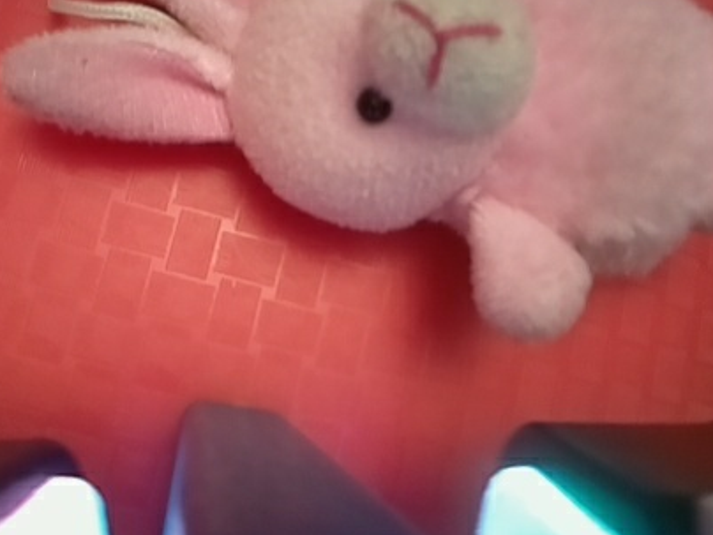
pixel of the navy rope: No navy rope visible.
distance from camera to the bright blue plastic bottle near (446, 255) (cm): No bright blue plastic bottle visible.
the pink plush bunny near (440, 119) camera depth (cm): 6.0
the surface at (618, 396) → the surface at (438, 498) length (cm): 3.5
